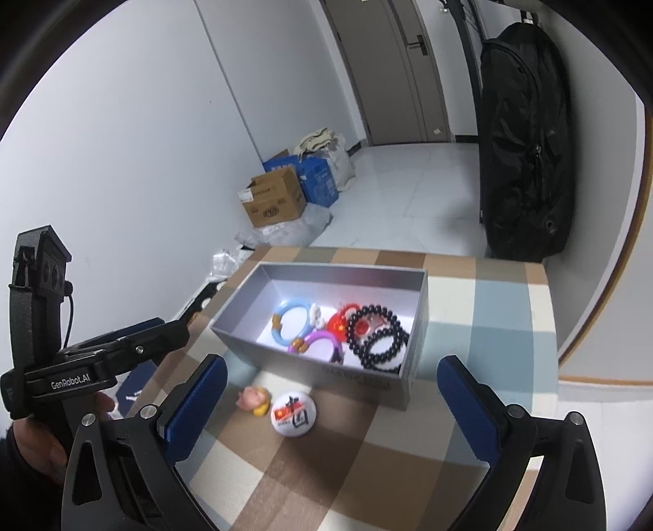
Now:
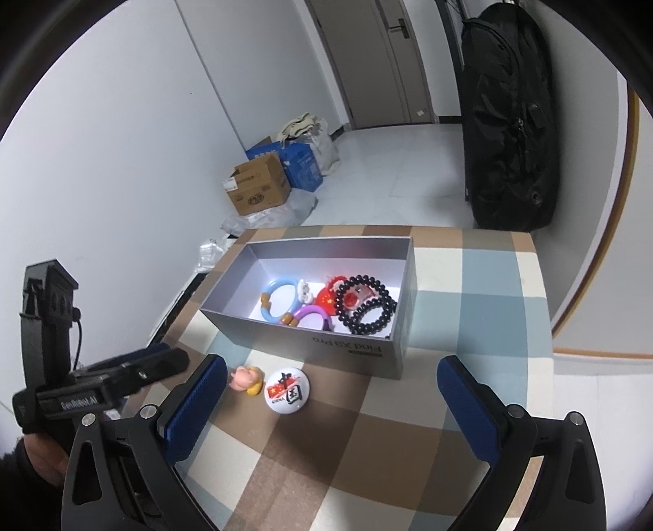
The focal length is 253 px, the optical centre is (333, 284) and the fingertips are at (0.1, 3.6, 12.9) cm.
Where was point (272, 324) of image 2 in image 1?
[283, 350]
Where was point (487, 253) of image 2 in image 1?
[500, 285]
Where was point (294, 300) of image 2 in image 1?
[305, 323]
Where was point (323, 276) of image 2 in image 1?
[335, 302]
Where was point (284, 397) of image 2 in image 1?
[291, 420]
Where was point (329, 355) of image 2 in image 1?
[338, 384]
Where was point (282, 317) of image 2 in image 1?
[292, 340]
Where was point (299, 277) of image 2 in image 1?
[311, 300]
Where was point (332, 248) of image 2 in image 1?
[345, 275]
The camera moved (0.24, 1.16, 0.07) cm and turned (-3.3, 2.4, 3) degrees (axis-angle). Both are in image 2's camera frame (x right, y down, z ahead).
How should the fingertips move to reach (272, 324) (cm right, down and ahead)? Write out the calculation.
Match in image 1: (283, 350)
Lens distortion: too large to triangulate
Depth ≈ 17.5 cm
Right of the camera ≈ -4.3 cm
Down from the camera ≈ 2.9 cm
From the fingertips = (right, down, depth) − fingertips = (-4.3, 2.9, 17.5) − (0.1, 3.6, 12.9) = (-4.4, -0.7, 4.6) cm
Between the fingers? no
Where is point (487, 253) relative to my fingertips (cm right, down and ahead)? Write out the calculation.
Match in image 1: (500, 285)
Lens distortion: too large to triangulate
Depth ≈ 23.3 cm
Right of the camera ≈ 16.6 cm
Down from the camera ≈ -3.3 cm
From the fingertips = (right, down, depth) − fingertips = (16.6, -3.3, 23.3) − (0.1, 3.6, 12.9) = (16.5, -6.9, 10.4) cm
Between the fingers? no
